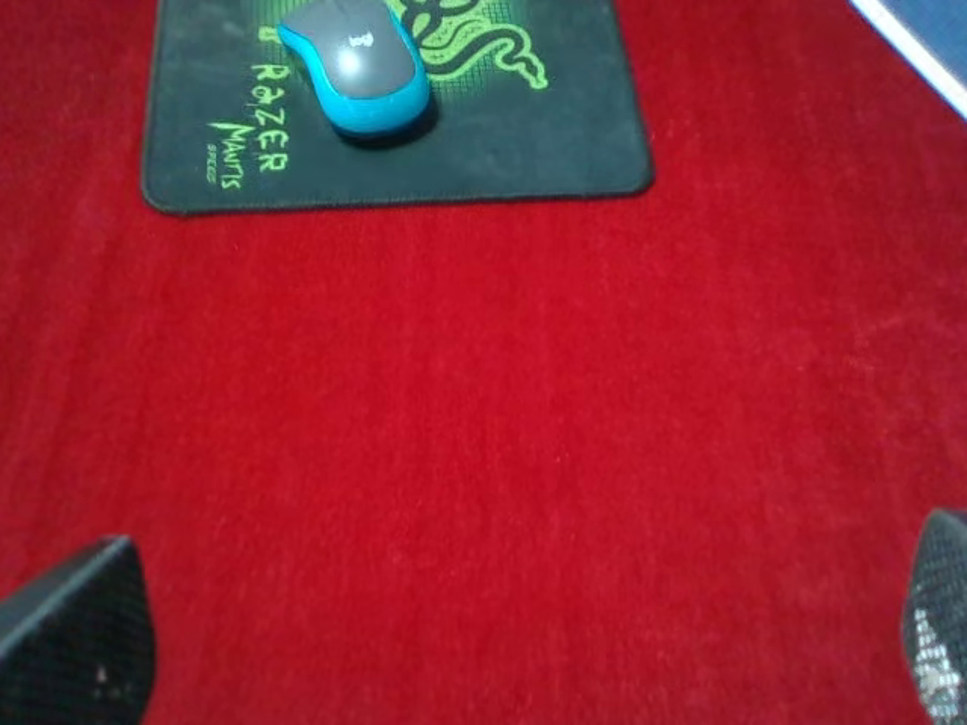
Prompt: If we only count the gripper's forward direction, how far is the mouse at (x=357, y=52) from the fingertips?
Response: 35.4 cm forward.

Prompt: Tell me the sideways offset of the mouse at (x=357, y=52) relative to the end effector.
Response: 6.4 cm left.

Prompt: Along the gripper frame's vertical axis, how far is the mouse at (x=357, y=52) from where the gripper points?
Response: Estimate: 4.3 cm up.

